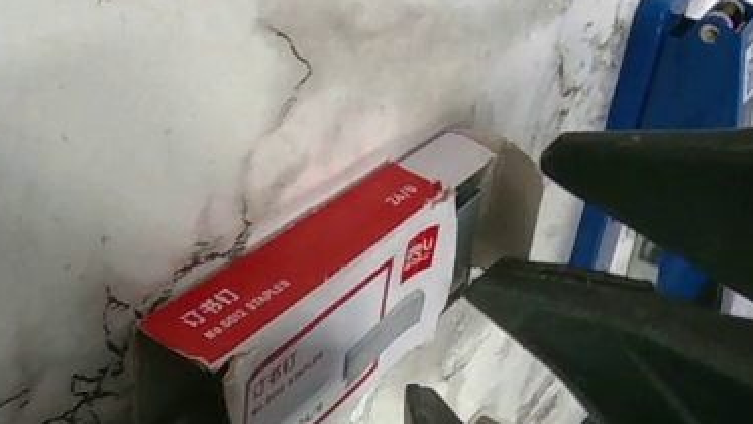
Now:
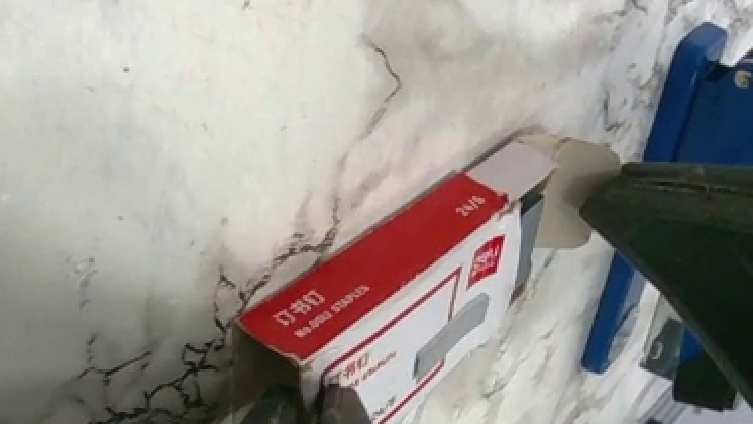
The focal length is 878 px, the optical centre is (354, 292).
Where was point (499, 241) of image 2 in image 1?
[433, 232]
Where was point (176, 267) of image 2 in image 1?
[50, 294]
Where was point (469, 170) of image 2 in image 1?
[400, 160]
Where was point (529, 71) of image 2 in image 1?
[469, 41]
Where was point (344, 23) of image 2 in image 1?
[233, 7]
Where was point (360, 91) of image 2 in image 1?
[262, 82]
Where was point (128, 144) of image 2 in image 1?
out of view
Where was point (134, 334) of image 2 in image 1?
[5, 371]
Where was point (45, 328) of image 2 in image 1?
out of view
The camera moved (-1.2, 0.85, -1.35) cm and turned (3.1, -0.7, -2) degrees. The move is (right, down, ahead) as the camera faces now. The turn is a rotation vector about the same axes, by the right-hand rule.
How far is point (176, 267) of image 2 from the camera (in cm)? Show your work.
Same point in image 1: (50, 294)
Lens distortion: small
Corrected for the turn = (50, 294) rotated by (-3.1, 0.7, 2) degrees = (61, 331)
Shift in x = 61 - 176 = -115 px
Pixels from centre = 61 - 354 = -293 px
Depth = (focal length * move right - pixels from centre * move ahead) / shift = (878 * (-1.2) - (-293) * (-1.35)) / (-115) = (-1053.6 - 395.55) / (-115) = -1449.15 / (-115) = 12.6 cm
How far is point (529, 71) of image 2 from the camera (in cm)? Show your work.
Same point in image 1: (469, 41)
Lens distortion: small
Corrected for the turn = (469, 41) rotated by (-3.1, 0.7, 2) degrees = (486, 96)
Shift in x = 486 - 529 = -43 px
Pixels from centre = 486 - 354 = 132 px
Depth = (focal length * move right - pixels from centre * move ahead) / shift = (878 * (-1.2) - 132 * (-1.35)) / (-43) = (-1053.6 - (-178.2)) / (-43) = -875.4 / (-43) = 20.4 cm
